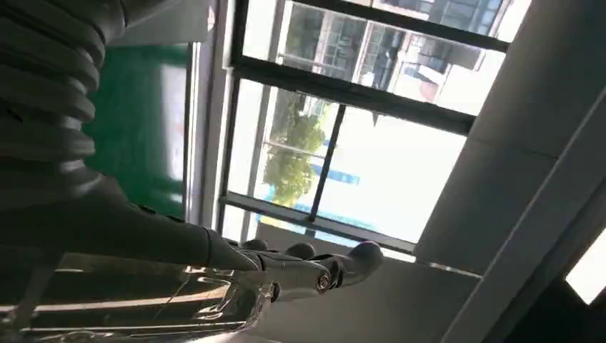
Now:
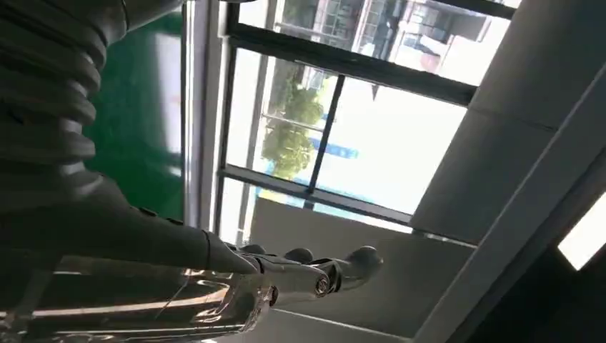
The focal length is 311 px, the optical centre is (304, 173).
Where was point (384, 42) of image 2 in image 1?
[384, 71]
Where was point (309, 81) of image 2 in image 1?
[310, 108]
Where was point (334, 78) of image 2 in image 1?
[335, 105]
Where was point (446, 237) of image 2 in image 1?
[450, 266]
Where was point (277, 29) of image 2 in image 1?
[280, 60]
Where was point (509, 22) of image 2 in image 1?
[504, 52]
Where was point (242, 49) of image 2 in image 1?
[245, 80]
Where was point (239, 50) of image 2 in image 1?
[242, 81]
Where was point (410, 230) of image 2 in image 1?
[413, 259]
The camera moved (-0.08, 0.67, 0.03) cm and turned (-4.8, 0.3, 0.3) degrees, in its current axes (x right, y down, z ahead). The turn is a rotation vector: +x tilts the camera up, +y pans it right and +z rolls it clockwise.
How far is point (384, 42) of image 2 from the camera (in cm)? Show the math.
In image 1: (384, 71)
Lens distortion: small
Without the rotation = (384, 71) rotated by (4.8, -0.3, -0.3) degrees = (384, 41)
Shift in y = 41 - 42 = -1 px, too small to triangulate
Depth ≈ 251.1 cm
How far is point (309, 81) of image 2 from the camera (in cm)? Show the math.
In image 1: (310, 108)
Lens distortion: small
Without the rotation = (310, 108) rotated by (4.8, -0.3, -0.3) degrees = (308, 80)
Shift in x = 308 - 309 = -1 px, too small to triangulate
Depth ≈ 277.6 cm
